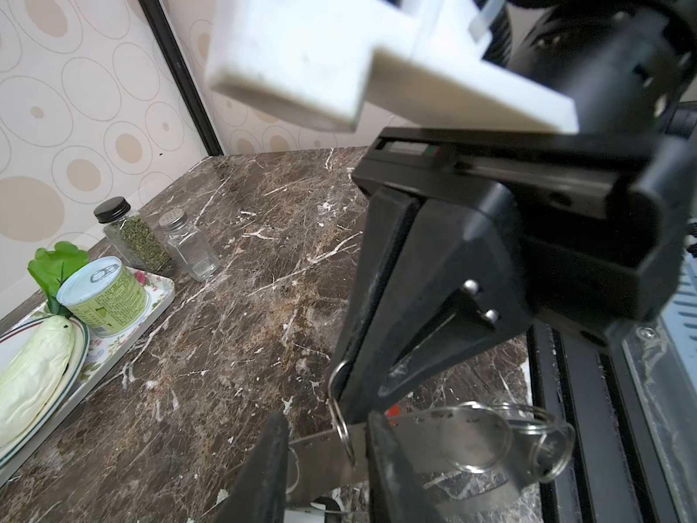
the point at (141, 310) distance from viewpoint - 0.357 metres
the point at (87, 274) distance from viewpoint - 0.338 metres
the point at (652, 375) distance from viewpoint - 0.230 metres
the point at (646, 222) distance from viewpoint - 0.070 metres
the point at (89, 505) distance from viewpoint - 0.220 metres
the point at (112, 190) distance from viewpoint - 0.585 metres
